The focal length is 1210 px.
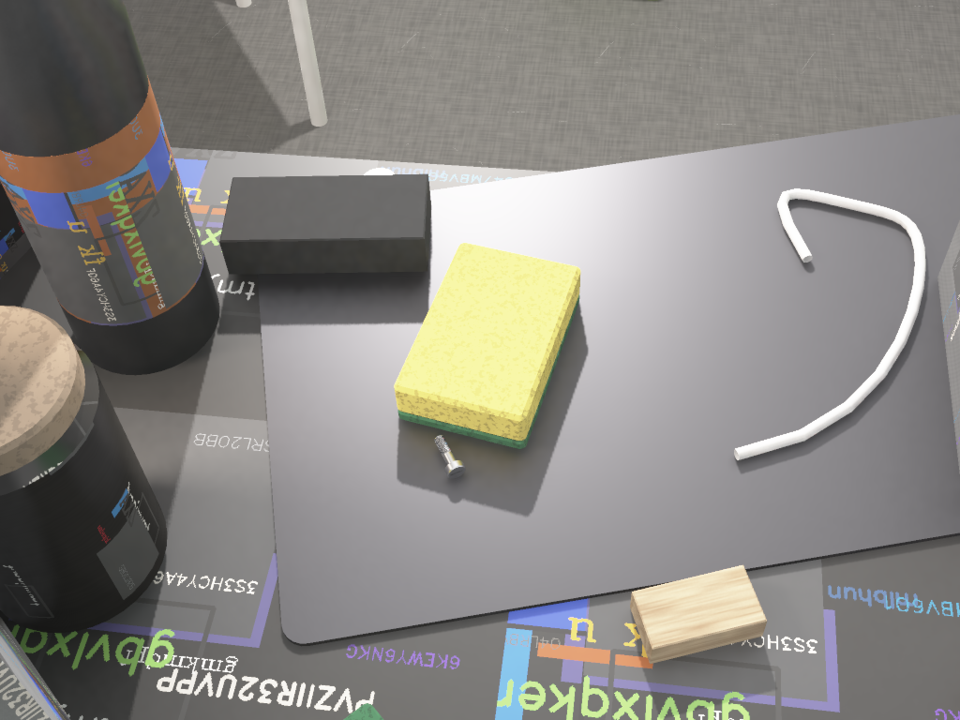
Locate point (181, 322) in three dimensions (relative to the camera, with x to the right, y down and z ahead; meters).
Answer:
(-0.150, -0.019, 0.609)

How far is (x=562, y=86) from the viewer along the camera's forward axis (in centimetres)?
208.9

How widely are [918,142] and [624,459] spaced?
0.284 meters

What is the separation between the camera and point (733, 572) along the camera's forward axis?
524 millimetres

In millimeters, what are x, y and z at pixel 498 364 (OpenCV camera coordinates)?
(9, 2, 582)

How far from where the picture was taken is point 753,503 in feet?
1.834

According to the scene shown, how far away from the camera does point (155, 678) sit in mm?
521

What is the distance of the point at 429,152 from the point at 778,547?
153.2 cm

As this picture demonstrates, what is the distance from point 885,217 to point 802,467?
175 millimetres

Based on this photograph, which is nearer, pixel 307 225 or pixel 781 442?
pixel 781 442

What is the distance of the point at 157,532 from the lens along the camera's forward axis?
21.29 inches

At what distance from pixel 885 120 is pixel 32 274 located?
1.656 metres

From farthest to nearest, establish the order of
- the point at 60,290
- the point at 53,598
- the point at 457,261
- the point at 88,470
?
the point at 457,261 → the point at 60,290 → the point at 53,598 → the point at 88,470

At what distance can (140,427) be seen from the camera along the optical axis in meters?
0.603

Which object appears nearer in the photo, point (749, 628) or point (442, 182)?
point (749, 628)

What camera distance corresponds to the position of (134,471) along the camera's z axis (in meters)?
0.511

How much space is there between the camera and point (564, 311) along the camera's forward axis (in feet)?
1.978
